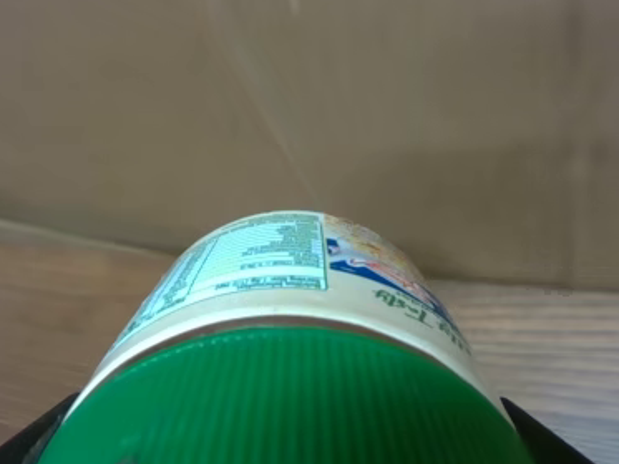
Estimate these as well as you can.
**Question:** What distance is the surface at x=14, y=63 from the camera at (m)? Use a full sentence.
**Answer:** The z-distance from the camera to the surface at x=14, y=63 is 0.306 metres.

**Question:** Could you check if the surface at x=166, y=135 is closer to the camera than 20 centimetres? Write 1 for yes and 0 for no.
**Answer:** 0

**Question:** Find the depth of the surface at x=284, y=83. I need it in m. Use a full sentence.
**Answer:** Relative to the camera, the surface at x=284, y=83 sits at a depth of 0.248 metres.

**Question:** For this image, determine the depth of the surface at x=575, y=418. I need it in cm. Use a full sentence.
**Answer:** The range from the camera to the surface at x=575, y=418 is 29.0 centimetres.

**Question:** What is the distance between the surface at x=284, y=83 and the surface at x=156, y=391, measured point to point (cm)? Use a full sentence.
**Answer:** Going straight from the surface at x=284, y=83 to the surface at x=156, y=391 covers 20.4 centimetres.

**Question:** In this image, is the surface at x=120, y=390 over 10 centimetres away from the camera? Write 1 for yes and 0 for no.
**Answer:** 0

